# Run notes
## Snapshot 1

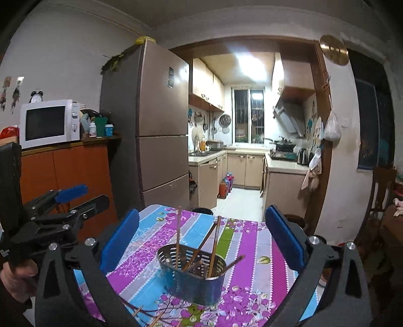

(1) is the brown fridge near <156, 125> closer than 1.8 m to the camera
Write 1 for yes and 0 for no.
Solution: 1
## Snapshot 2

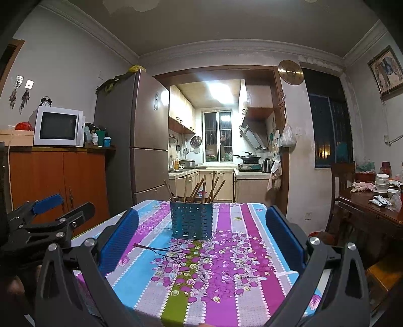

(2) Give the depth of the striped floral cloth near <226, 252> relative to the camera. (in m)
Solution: 0.42
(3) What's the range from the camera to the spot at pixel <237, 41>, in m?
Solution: 1.48
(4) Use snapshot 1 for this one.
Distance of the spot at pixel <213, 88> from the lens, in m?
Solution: 2.61
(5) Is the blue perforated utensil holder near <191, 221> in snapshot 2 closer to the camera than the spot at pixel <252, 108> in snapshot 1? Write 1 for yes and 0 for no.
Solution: 1
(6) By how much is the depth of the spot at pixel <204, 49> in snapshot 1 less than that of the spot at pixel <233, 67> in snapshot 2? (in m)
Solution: 0.23
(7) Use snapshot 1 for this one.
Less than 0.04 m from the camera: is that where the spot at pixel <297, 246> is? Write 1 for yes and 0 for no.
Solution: 0
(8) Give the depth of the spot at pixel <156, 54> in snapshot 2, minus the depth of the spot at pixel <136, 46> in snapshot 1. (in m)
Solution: 0.91
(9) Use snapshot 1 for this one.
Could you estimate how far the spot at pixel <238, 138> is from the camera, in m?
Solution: 3.56
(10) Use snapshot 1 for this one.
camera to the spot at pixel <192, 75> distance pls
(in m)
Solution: 1.82
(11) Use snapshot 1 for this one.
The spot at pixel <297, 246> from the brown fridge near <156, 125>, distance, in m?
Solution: 1.04
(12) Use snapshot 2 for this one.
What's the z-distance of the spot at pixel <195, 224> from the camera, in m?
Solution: 0.49
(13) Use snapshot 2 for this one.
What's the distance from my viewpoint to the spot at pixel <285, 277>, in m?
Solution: 0.26
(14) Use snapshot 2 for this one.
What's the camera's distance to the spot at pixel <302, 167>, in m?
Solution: 1.46
